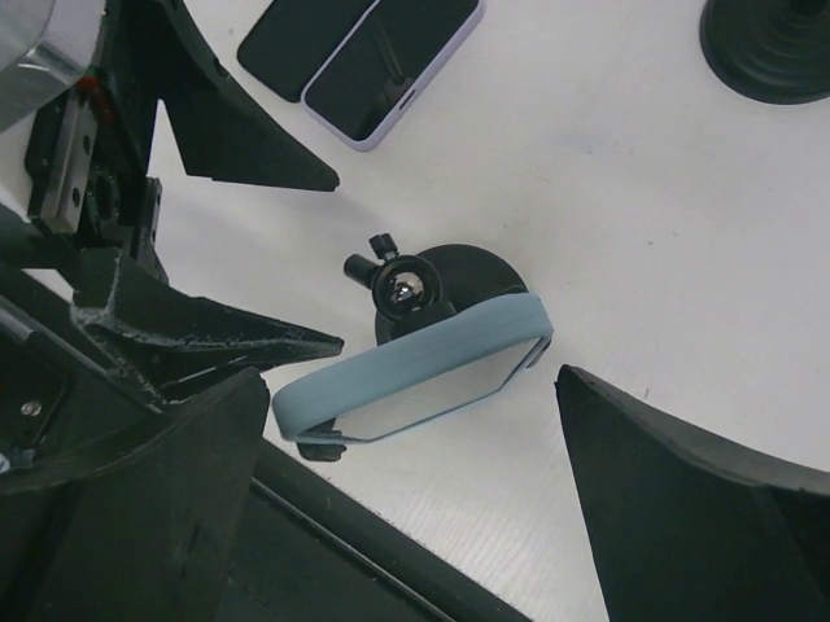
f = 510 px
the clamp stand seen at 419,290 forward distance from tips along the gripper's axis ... 1.9 in
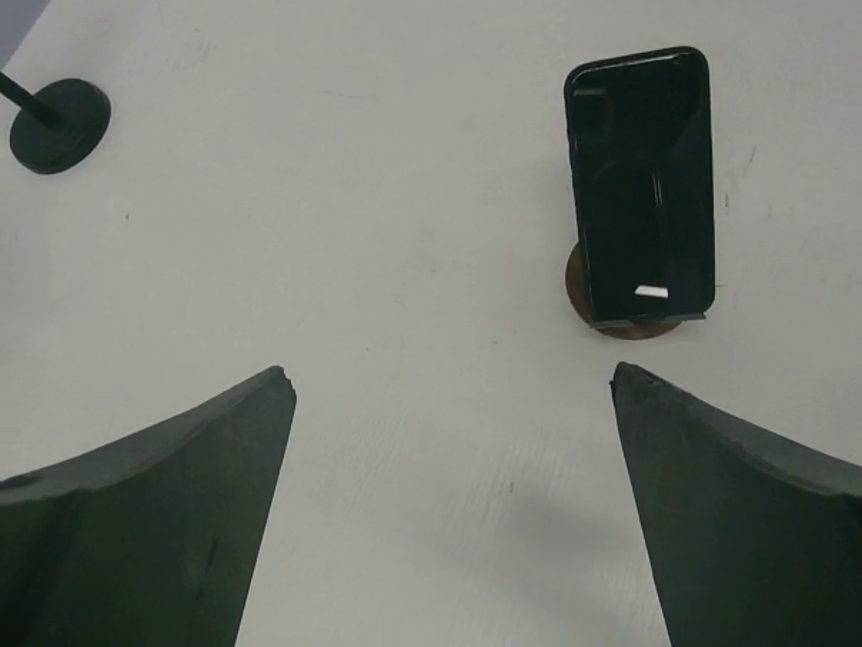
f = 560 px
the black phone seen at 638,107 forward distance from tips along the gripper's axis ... 7.6 in
